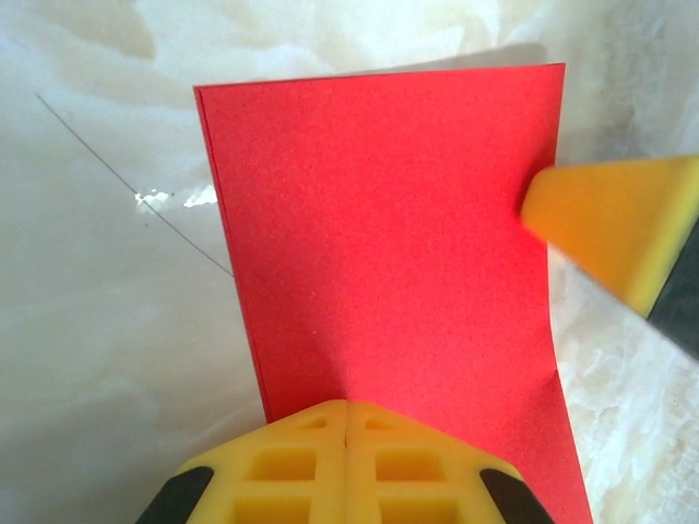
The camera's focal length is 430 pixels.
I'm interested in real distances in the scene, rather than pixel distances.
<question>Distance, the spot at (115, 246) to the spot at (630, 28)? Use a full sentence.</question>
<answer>The straight-line distance between the spot at (115, 246) and the spot at (630, 28) is 6.2 inches.</answer>
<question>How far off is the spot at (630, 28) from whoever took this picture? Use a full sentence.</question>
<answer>The spot at (630, 28) has a depth from the camera of 5.2 inches.</answer>
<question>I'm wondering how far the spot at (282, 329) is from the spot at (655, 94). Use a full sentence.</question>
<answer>The Euclidean distance from the spot at (655, 94) to the spot at (282, 329) measures 6.3 inches.</answer>
